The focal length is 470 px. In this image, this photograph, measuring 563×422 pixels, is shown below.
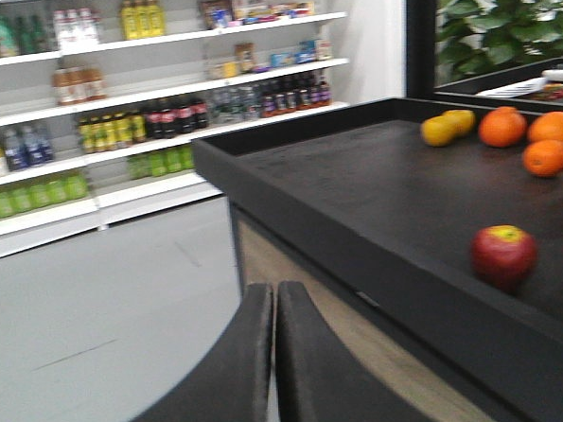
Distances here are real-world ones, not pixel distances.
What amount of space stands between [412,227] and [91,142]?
2.452 meters

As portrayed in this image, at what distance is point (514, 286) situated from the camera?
1.885 ft

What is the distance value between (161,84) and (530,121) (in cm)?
247.3

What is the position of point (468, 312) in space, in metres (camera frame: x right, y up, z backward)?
(0.193, -0.105, -0.493)

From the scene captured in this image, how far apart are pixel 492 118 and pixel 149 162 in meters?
2.399

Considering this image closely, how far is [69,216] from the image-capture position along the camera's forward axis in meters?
2.672

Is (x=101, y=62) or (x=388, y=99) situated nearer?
(x=388, y=99)

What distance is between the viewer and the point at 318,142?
1400mm

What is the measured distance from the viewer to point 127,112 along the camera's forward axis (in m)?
2.953

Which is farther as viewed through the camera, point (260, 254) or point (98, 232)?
point (98, 232)

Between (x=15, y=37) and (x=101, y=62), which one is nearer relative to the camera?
(x=15, y=37)

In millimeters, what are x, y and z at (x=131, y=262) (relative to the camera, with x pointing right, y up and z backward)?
(-759, -260, -2355)

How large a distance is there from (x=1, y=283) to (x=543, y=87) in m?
2.470

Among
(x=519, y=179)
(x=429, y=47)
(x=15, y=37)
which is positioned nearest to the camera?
(x=519, y=179)

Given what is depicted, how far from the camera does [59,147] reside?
115.35 inches

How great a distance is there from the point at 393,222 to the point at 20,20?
8.673 feet

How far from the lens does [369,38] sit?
3.203 m

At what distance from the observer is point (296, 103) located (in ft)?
10.687

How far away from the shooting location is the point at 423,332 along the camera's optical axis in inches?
22.43

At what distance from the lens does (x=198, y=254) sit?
234.0 cm

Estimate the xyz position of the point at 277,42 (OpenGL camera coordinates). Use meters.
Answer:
(-0.030, 1.223, -3.367)

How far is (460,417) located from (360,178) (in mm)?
544

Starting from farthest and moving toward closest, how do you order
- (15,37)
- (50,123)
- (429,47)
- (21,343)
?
(50,123) → (15,37) → (21,343) → (429,47)
